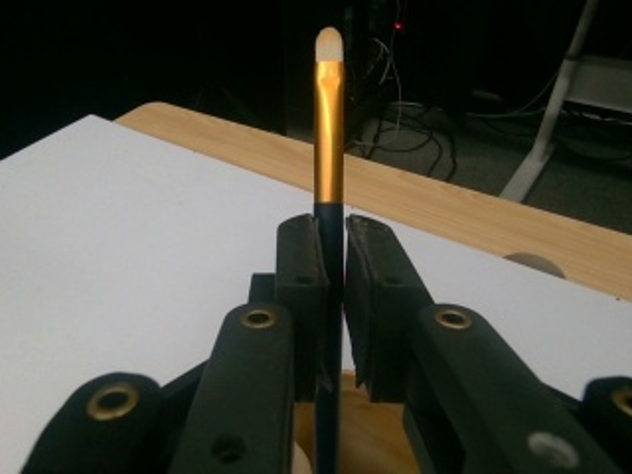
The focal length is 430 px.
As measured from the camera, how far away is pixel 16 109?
93.1 cm

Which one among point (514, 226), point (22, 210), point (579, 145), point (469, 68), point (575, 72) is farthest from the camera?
point (579, 145)

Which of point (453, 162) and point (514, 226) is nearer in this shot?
point (514, 226)

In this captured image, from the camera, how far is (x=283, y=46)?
134.7 cm

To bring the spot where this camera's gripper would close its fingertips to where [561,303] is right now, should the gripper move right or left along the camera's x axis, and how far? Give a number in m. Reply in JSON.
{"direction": "right", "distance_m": 0.160}

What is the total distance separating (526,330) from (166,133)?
0.459 metres

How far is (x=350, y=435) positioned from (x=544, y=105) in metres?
1.824

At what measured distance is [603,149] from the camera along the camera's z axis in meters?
1.664

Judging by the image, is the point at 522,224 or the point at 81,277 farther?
the point at 522,224

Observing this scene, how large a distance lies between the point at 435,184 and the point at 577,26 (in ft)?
3.906

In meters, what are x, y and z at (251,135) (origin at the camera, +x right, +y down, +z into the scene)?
(-0.079, -0.125, 0.525)

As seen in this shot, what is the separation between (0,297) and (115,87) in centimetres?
98.3

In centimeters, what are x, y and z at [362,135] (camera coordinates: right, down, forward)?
(19.3, -42.9, 182.1)

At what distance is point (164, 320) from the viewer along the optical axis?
0.300 meters

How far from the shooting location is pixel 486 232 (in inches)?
14.85

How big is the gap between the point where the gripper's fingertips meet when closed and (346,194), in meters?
0.318

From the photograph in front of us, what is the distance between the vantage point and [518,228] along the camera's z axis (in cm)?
37.7

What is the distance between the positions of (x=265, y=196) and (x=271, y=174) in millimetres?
66

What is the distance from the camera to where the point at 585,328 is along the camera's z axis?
27.8cm

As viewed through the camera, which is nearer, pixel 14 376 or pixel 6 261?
pixel 14 376

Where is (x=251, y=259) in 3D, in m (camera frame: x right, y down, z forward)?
(-0.051, 0.018, 0.340)

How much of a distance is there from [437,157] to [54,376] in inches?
62.86

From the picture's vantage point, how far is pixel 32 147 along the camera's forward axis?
0.498m

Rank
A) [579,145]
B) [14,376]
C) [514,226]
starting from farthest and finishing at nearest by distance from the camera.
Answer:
[579,145] → [514,226] → [14,376]

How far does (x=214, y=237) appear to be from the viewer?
0.362 meters

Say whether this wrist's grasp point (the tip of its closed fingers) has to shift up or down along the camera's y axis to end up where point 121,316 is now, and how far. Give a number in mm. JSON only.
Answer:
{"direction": "down", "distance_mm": 52}

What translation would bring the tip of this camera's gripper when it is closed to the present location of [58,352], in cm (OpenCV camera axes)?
(-18.0, 7.3, 17.2)
